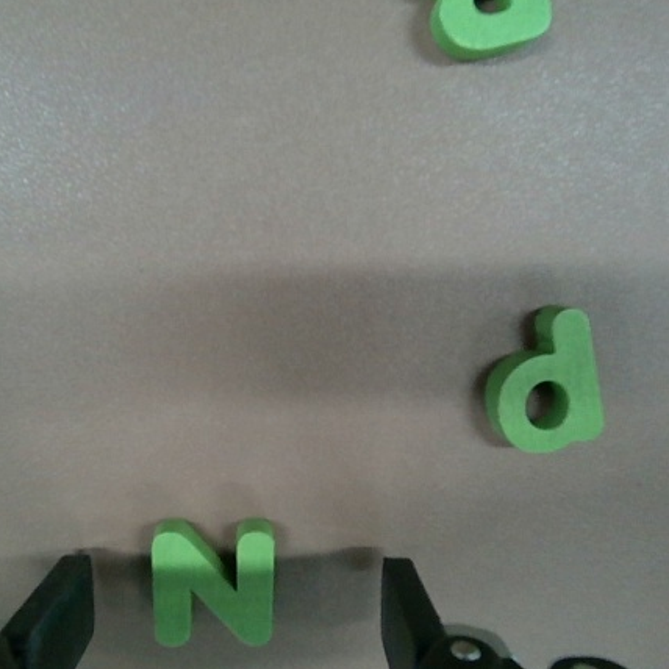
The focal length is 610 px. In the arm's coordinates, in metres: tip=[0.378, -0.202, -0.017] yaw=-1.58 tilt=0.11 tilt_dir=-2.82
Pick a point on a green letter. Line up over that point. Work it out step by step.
Green letter: pixel (186, 568)
Where the gripper would land: (235, 601)
Offset right in the picture ≈ -0.010 m
Offset up in the picture ≈ 0.019 m
Picture right, in the arm's axes = (cos(yaw), sin(yaw)) = (cos(-1.58), sin(-1.58)) = (-0.009, -1.000)
Picture up, in the arm's axes = (-sin(yaw), cos(yaw)) = (1.000, -0.009)
Move = offset right × picture right + offset up × picture up = -0.010 × (-0.009, -1.000) + 0.019 × (1.000, -0.009) = (0.019, 0.010) m
New position = tip + move = (0.378, -0.202) + (0.019, 0.010) = (0.397, -0.192) m
Length of the move = √(0.019² + 0.010²) = 0.021 m
Lined up before moving (within 0.02 m)? 0.021 ≥ 0.02, so no
